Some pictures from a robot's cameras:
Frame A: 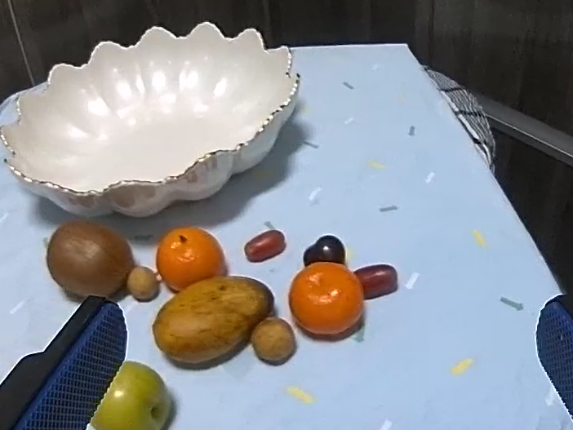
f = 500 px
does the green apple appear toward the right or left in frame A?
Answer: left
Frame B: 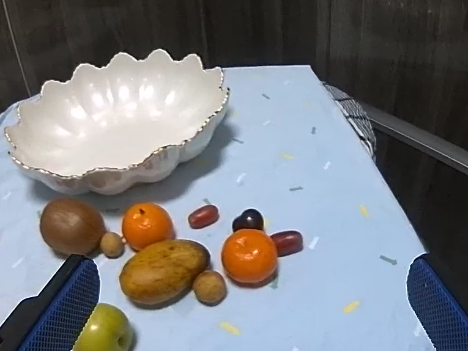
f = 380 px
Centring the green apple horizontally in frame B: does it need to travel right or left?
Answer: right
